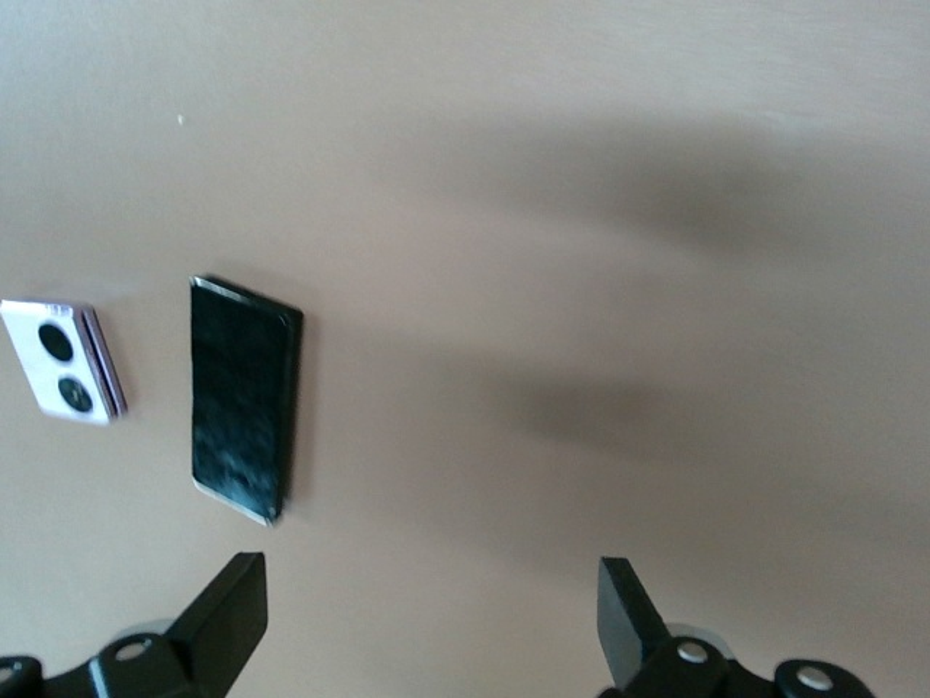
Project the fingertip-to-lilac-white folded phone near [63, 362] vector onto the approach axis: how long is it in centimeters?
22.7 centimeters
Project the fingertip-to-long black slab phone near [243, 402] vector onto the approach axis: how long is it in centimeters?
18.2 centimeters
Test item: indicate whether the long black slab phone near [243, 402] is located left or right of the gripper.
Left
